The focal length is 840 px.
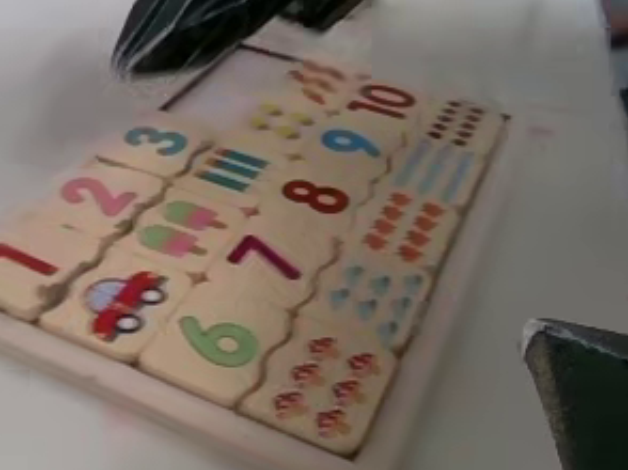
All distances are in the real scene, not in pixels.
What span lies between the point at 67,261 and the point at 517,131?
184mm

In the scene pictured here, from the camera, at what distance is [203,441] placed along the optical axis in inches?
7.42

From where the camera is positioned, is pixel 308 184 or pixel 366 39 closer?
pixel 308 184

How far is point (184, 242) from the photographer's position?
24.0 cm

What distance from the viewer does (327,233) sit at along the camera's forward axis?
255 mm

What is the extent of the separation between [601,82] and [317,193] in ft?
0.550

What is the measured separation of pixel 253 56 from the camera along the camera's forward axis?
1.152 ft

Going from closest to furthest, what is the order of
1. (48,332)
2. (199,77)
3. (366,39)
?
(48,332), (199,77), (366,39)

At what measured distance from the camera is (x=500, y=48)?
0.396 meters

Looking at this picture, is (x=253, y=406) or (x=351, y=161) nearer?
(x=253, y=406)

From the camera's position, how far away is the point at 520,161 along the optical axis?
1.032ft

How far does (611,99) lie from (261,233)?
186 millimetres

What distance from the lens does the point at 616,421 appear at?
0.090 meters

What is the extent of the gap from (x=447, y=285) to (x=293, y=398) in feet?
0.222

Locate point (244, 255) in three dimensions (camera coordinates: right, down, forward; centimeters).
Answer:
(-2.0, 0.6, 24.0)

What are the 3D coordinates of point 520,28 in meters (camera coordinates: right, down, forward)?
(0.094, -0.096, 0.419)

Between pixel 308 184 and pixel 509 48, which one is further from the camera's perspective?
pixel 509 48

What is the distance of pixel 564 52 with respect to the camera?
0.401 meters

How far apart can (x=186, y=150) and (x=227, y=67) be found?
0.072 metres

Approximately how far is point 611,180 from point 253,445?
182 mm

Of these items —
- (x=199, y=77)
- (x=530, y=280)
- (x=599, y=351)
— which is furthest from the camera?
(x=199, y=77)

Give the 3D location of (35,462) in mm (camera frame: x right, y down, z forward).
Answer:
(-60, 50, 176)

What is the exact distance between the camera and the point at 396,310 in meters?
0.232
